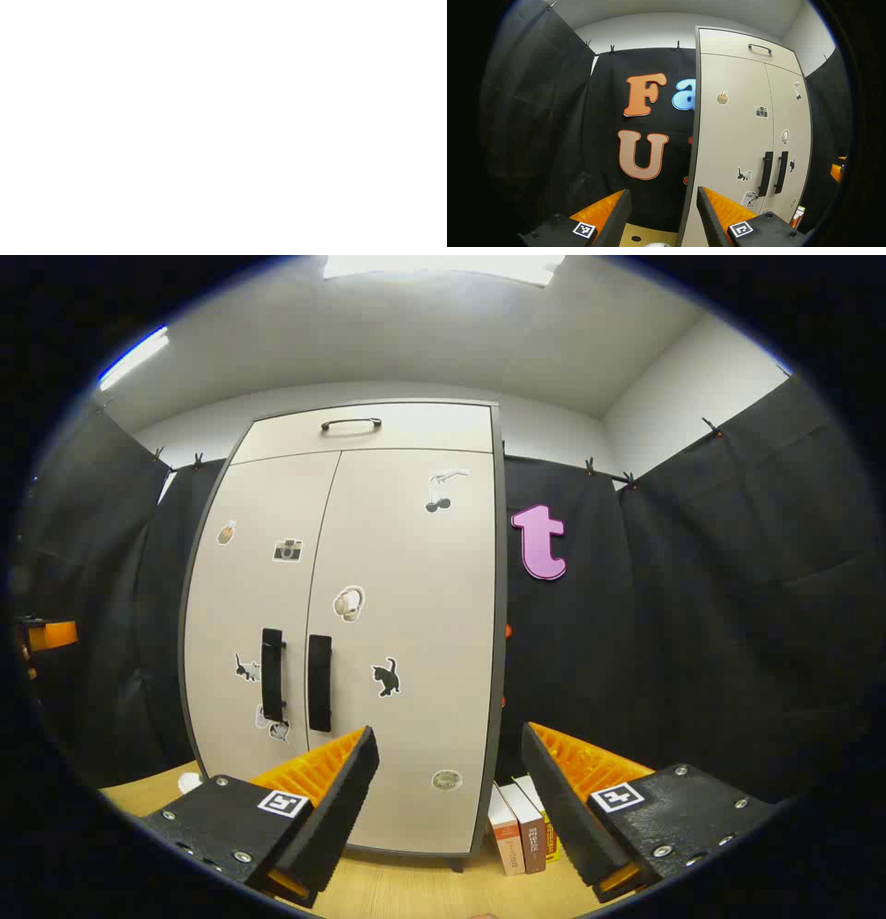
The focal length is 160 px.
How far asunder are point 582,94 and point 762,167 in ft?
3.406

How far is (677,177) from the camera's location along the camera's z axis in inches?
33.92

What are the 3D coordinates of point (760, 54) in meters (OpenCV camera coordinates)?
(0.358, -0.294, 0.456)

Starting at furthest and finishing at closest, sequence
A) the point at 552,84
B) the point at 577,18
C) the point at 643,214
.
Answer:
the point at 577,18 → the point at 643,214 → the point at 552,84

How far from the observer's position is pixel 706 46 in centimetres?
48.8

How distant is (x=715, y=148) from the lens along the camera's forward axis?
1.309 ft

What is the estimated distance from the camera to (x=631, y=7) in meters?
1.818

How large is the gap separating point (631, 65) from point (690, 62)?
431 millimetres

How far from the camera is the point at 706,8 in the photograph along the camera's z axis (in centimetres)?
180.1

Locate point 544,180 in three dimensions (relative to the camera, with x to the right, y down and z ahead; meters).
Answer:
(-0.580, 0.308, 0.518)

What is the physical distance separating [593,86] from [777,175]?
3.761ft

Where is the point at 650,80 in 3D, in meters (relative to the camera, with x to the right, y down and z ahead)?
(-0.112, -0.331, 1.016)

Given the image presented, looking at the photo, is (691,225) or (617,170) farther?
(617,170)

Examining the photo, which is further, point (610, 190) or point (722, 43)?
point (610, 190)

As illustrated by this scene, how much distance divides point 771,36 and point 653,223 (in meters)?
3.612

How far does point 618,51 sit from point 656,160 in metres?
0.991

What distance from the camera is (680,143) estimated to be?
904 millimetres

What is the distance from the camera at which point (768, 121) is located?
397 millimetres

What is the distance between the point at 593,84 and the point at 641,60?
406mm

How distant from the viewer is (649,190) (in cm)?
85.7

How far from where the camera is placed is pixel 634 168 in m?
0.901

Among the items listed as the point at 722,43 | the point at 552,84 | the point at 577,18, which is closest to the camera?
the point at 722,43
